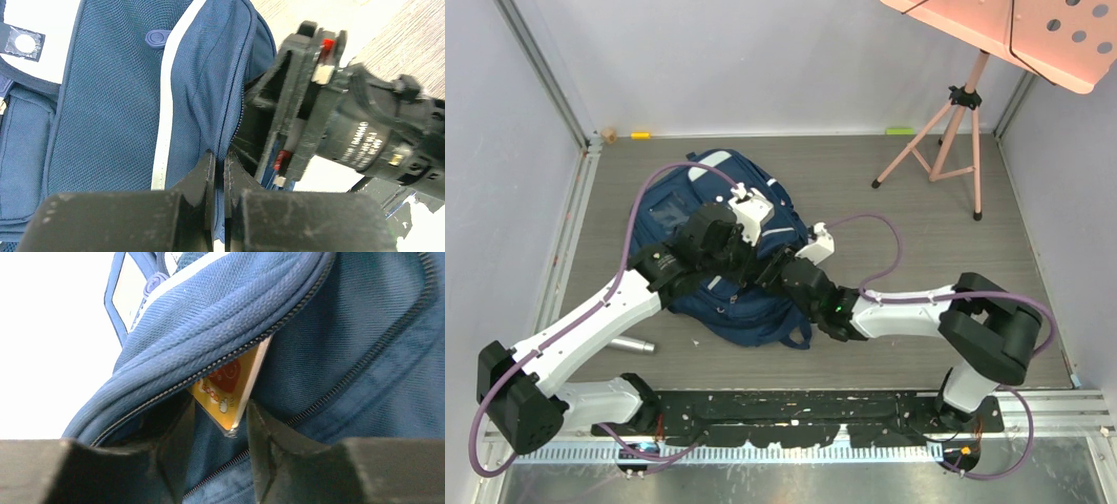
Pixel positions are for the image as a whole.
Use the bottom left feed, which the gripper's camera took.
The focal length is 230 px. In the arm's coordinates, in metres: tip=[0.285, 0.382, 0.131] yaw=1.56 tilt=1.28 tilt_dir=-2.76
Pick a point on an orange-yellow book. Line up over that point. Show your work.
Orange-yellow book: pixel (228, 389)
Going straight down, the gripper lands at: (218, 404)
Gap right in the picture ≈ 0.025 m
Gap up in the picture ≈ 0.005 m
Picture right, in the arm's axes = (cos(yaw), sin(yaw)) = (cos(1.56), sin(1.56)) = (0.011, 1.000)
Picture up, in the arm's axes = (-sin(yaw), cos(yaw)) = (-1.000, 0.011)
Move = gap right × picture right + gap up × picture up = 0.025 × (0.011, 1.000) + 0.005 × (-1.000, 0.011) = (-0.005, 0.025) m
Target = tip + move = (0.285, 0.382) + (-0.005, 0.025) = (0.280, 0.407) m
Distance to move = √((-0.005)² + 0.025²) = 0.025 m
Lined up before moving (within 0.02 m)? 0.025 ≥ 0.02, so no
